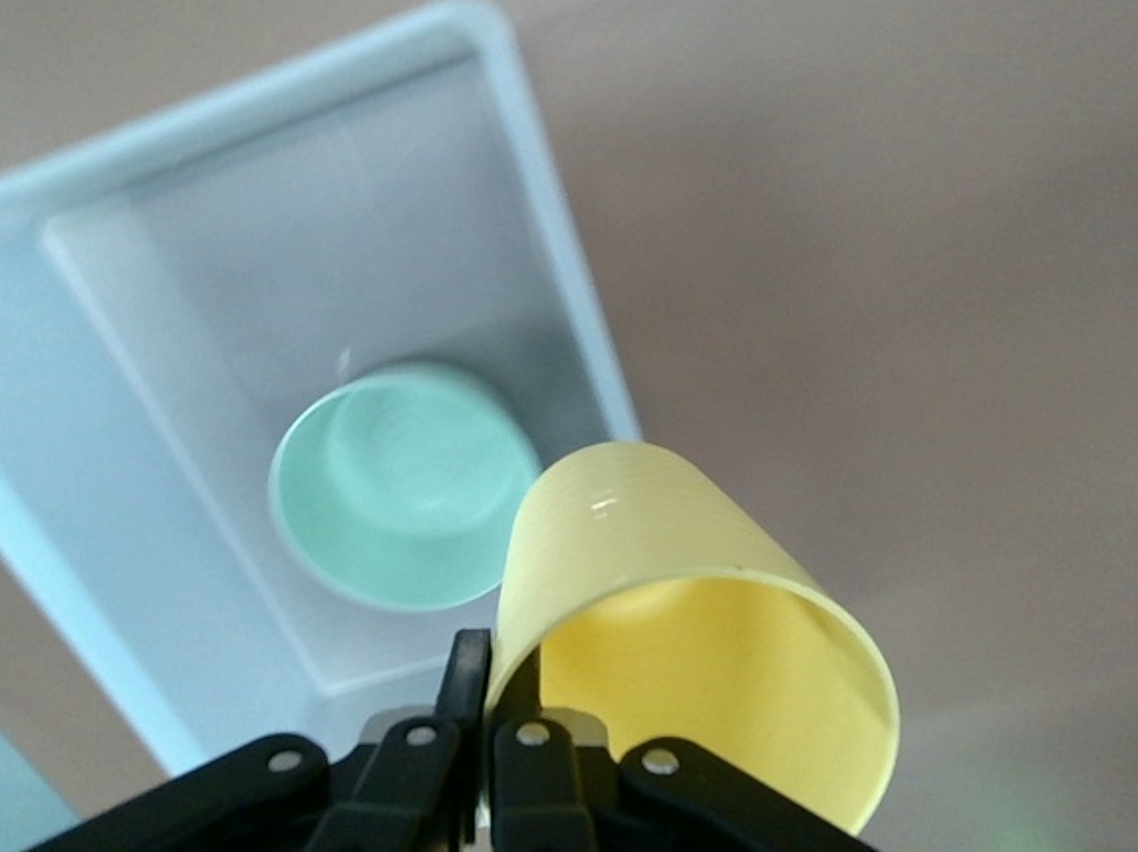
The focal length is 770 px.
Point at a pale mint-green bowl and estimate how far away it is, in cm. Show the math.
Position in the image: (402, 485)
Opposite edges: (357, 600), (440, 368)
Apparent span = sqrt((440 - 357)^2 + (600 - 368)^2) = 246 px
Real span ≈ 12.3 cm
Distance from the camera = focal length * real span / apparent span = 770 * 12.3 / 246 = 38.5 cm
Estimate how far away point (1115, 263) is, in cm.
34.6
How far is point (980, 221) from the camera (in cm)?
33.9
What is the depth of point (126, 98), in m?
0.320
